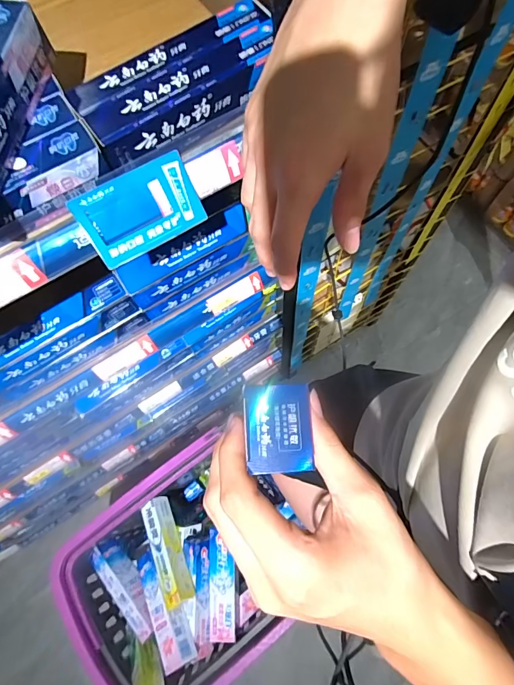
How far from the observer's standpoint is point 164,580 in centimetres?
88.1

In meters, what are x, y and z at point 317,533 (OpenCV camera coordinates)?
(0.030, 0.091, 0.194)

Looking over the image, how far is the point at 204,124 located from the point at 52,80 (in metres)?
0.132

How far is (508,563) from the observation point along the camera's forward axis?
0.251m

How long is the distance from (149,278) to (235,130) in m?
0.221

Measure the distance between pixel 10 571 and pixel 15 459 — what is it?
82.1cm

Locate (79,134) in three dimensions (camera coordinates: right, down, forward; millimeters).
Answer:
(-143, -171, 329)

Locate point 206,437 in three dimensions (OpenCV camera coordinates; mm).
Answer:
(-116, 221, 965)

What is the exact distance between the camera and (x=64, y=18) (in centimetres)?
43.0

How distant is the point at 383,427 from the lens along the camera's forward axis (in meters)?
0.541

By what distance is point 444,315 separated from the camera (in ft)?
5.144

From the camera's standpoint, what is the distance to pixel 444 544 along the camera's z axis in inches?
13.36

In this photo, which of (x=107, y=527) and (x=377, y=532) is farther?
(x=107, y=527)

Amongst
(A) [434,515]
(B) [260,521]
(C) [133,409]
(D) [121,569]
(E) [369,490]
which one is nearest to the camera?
(B) [260,521]

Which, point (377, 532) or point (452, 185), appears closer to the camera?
point (377, 532)

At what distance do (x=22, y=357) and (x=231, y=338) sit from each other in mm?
442

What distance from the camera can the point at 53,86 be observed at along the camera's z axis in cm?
34.8

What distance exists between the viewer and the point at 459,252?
66.33 inches

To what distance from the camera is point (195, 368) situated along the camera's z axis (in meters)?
0.872

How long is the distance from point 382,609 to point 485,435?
145 millimetres

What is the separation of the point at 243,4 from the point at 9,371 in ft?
1.573

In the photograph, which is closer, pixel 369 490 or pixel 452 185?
pixel 369 490

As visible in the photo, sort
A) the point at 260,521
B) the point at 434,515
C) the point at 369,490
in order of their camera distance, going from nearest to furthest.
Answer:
the point at 260,521
the point at 369,490
the point at 434,515
